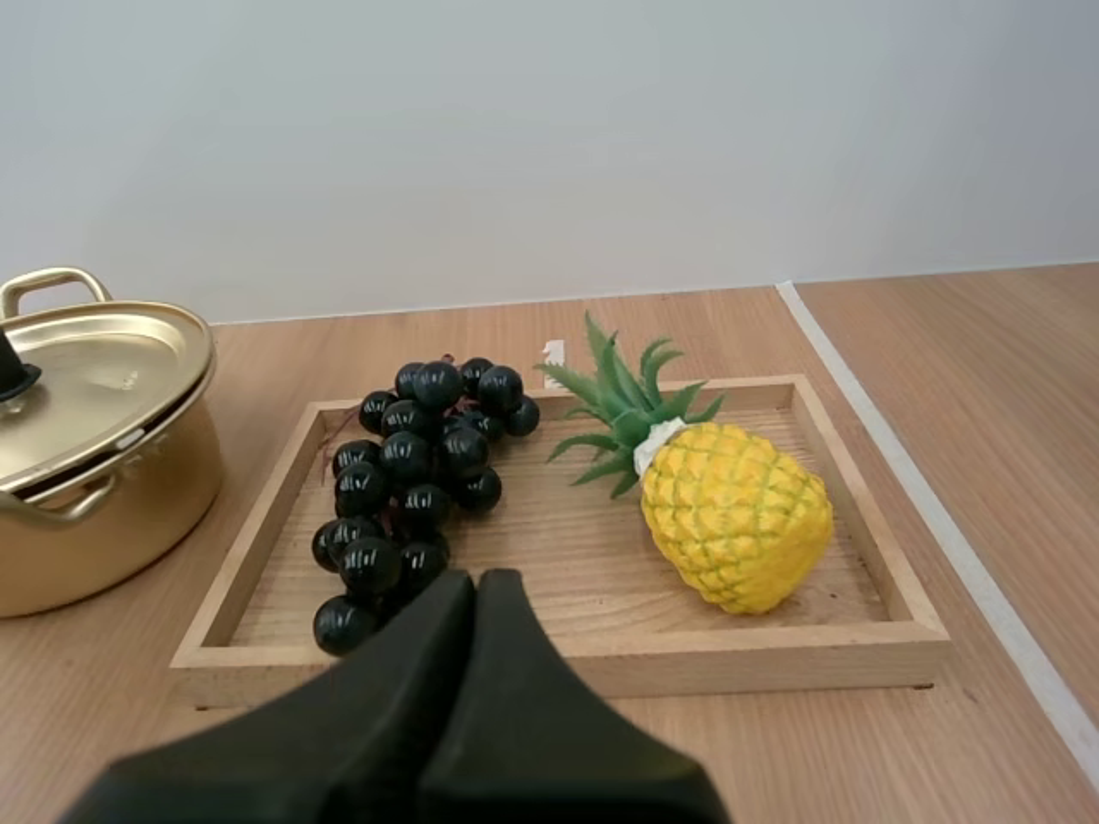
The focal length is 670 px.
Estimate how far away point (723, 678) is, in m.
0.226
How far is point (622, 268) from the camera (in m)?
0.470
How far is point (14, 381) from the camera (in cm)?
28.1
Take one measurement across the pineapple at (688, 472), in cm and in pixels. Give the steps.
True size ≈ 12.1 cm
Opposite edges: (581, 374), (802, 577)
Apparent size = √((802 − 581)² + (577 − 374)²) = 300 px
